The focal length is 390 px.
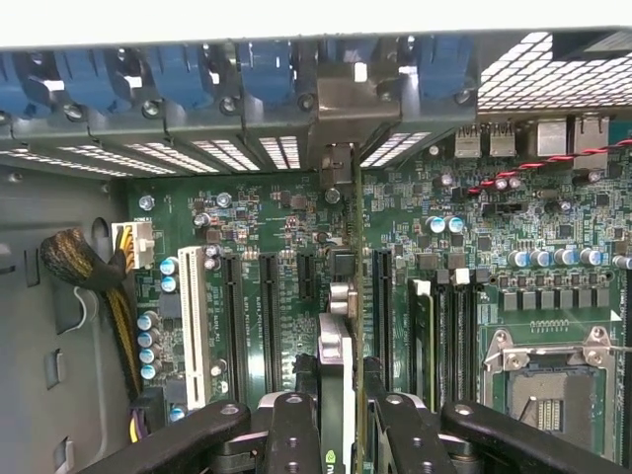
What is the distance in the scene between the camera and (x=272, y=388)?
21.7 cm

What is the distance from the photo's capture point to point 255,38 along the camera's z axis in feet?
0.20

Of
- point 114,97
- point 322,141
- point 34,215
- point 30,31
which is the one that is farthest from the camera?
point 34,215

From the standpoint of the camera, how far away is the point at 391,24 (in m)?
0.06

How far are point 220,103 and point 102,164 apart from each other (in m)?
0.07

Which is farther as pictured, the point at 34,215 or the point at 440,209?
the point at 440,209

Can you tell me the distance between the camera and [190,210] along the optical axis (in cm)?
21.1

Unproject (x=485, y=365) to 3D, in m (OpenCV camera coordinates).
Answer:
(0.096, 0.070, 0.217)

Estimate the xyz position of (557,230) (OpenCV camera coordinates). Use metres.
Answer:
(0.135, -0.006, 0.215)

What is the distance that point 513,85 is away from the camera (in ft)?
0.46

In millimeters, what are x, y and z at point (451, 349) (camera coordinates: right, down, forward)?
(77, 60, 217)

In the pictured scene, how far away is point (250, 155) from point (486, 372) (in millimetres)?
176

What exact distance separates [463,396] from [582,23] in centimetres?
20.5

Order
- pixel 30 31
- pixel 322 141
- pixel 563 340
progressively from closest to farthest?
pixel 30 31
pixel 322 141
pixel 563 340

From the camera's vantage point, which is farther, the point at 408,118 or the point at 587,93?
the point at 587,93

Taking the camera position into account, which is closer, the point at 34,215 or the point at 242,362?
the point at 34,215

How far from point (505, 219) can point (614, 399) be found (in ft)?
0.41

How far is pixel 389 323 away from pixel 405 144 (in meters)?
0.11

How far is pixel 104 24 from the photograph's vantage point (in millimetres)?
60

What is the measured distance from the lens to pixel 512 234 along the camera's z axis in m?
0.21

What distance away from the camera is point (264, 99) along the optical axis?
0.10 metres

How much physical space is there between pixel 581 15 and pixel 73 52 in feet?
0.32

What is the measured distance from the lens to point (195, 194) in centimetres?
21.1
